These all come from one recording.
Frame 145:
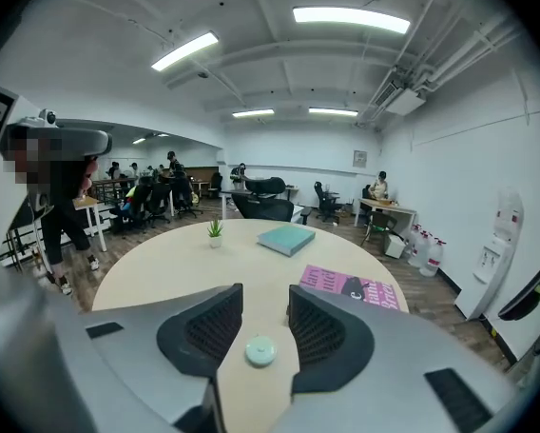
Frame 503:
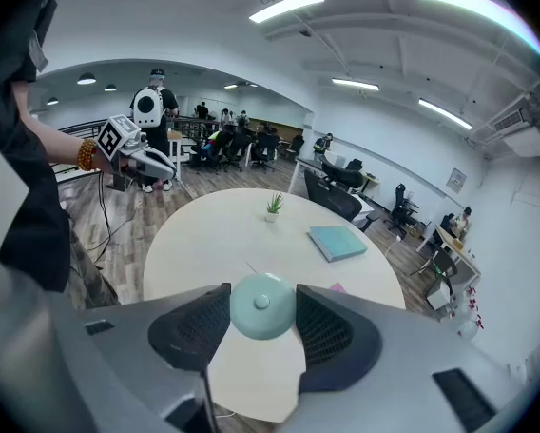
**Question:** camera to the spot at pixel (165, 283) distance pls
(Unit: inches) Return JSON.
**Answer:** {"value_in": 11.4}

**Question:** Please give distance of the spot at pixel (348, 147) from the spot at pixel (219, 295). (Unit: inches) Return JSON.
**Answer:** {"value_in": 217.3}

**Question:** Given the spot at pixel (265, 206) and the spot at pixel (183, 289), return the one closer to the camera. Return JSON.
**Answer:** {"value": "spot at pixel (183, 289)"}

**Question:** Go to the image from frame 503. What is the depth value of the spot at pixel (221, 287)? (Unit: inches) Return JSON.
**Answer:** {"value_in": 3.6}

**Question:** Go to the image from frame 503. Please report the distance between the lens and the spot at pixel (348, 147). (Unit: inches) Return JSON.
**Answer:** {"value_in": 169.0}

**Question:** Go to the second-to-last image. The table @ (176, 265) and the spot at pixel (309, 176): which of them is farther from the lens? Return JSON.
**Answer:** {"value": "spot at pixel (309, 176)"}

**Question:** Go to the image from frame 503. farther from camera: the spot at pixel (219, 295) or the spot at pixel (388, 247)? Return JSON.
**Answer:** {"value": "spot at pixel (388, 247)"}

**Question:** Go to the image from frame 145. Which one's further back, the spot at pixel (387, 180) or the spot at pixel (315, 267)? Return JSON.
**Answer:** {"value": "spot at pixel (387, 180)"}

